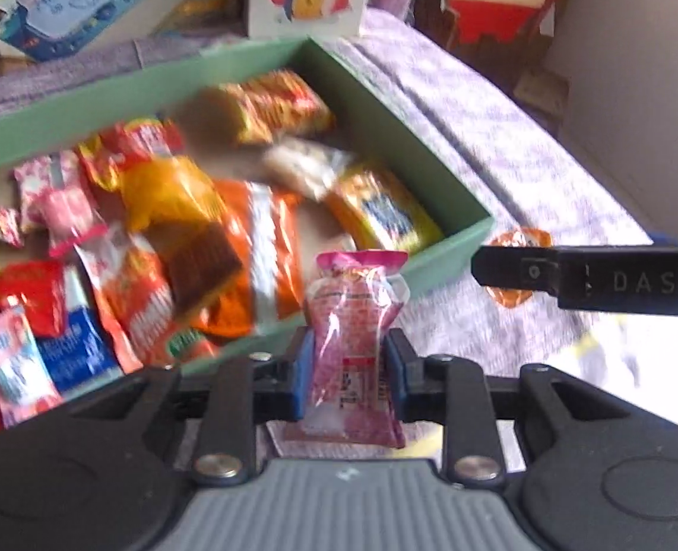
Tell me if the spot at pixel <667, 504> is nearer to the camera than 8 cm. True or false?
True.
Which object, the spot at pixel <631, 166> or the spot at pixel <494, 270>, has more distance to the camera?
spot at pixel <631, 166>
Could you tell me how far apart the spot at pixel <631, 166> and the spot at pixel <667, 504> really are (centimetres)? Leave out the unit.
144.1
So how far away from us is the spot at pixel <248, 370> in this picture (centimetres)? Leave out the unit.
9.6
So which is further, the spot at pixel <155, 127> or the spot at pixel <151, 312>?
spot at pixel <155, 127>
Give me the depth of the spot at pixel <412, 210>. In centimetres, please. Leave out the unit.
29.6
